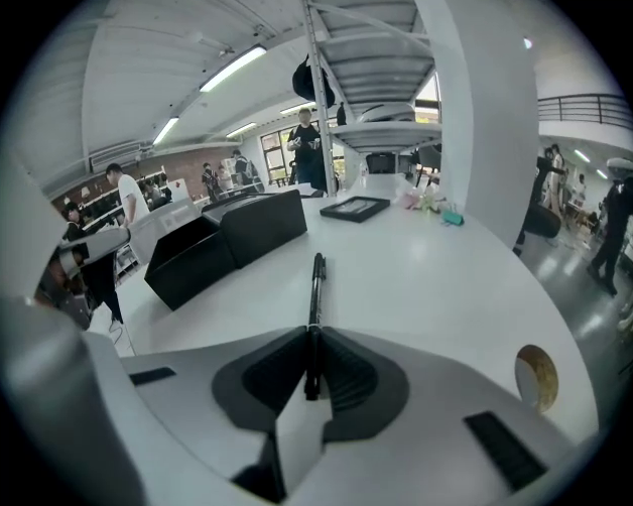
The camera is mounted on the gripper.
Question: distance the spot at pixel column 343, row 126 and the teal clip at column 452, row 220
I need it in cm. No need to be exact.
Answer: About 55 centimeters, straight-line.

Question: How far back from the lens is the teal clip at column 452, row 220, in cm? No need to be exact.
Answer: The depth is 24 centimeters.

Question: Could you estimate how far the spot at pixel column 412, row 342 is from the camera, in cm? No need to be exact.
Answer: Close to 10 centimeters.

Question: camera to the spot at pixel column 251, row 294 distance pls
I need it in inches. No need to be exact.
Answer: The camera is 7 inches from the spot at pixel column 251, row 294.

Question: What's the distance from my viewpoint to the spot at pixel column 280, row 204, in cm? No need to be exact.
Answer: Roughly 24 centimeters from the viewpoint.

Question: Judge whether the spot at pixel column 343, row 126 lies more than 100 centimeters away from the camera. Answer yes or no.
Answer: No.

